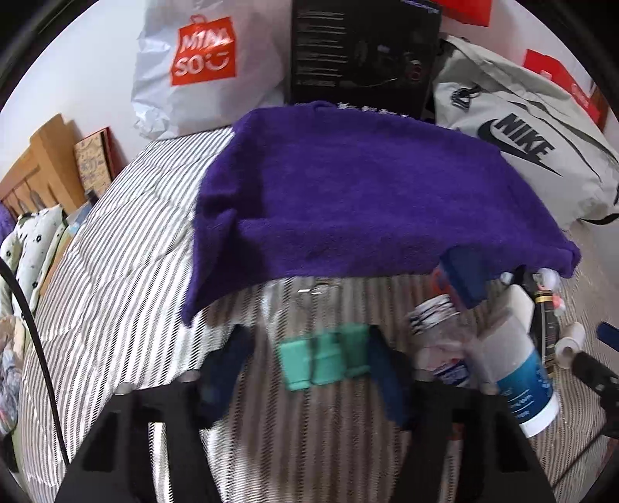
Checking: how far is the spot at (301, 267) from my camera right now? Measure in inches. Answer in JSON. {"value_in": 5.4}
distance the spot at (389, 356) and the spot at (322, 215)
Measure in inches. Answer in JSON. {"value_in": 4.4}
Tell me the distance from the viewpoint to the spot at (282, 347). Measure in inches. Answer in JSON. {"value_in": 4.5}
